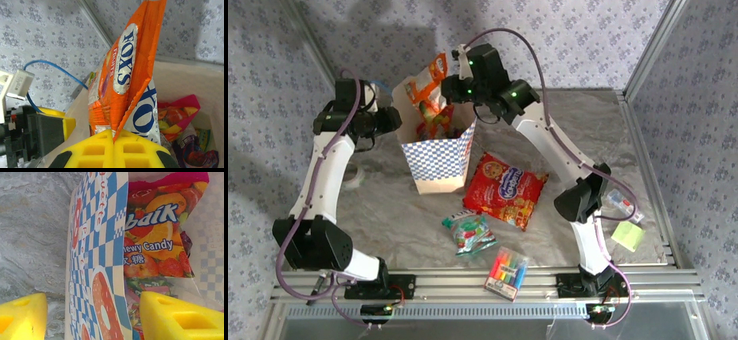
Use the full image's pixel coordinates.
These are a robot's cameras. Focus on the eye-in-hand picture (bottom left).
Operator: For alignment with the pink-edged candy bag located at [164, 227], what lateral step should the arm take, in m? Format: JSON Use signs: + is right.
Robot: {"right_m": 0.075}
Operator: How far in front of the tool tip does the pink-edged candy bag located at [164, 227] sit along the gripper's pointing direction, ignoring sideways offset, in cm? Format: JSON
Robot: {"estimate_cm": 12.1}
